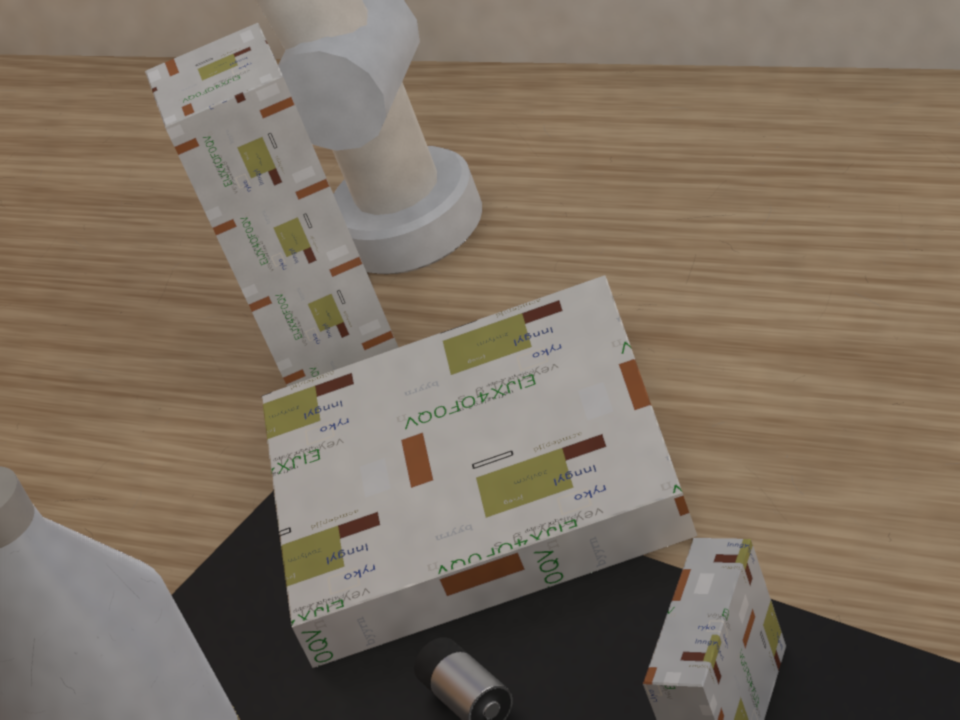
What depth would a depth sensor at the camera report for the box at (x=467, y=472)? Answer: approx. 124 cm
Estimate, in the real 3D scene, the distance from the box at (x=467, y=472) to pixel (x=408, y=557). Answer: approx. 6 cm
which one closer to camera, pixel (x=355, y=462) or pixel (x=695, y=608)? Answer: pixel (x=695, y=608)
